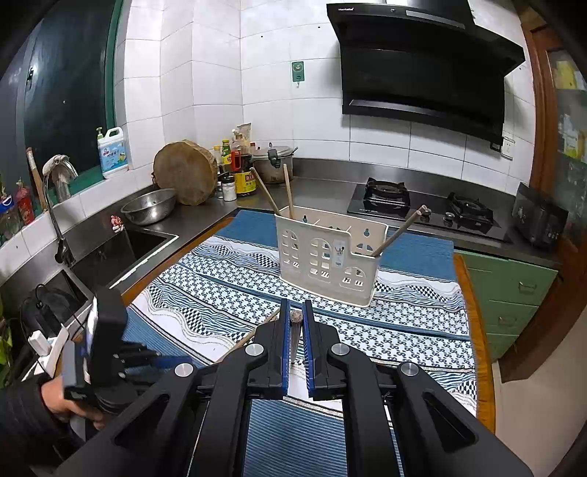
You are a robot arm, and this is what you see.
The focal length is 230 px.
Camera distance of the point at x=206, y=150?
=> around 85 cm
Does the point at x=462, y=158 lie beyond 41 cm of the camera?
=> yes
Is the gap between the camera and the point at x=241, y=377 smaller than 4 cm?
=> no
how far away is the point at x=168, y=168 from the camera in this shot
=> around 90 cm
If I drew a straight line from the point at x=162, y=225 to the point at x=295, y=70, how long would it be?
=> around 107 cm
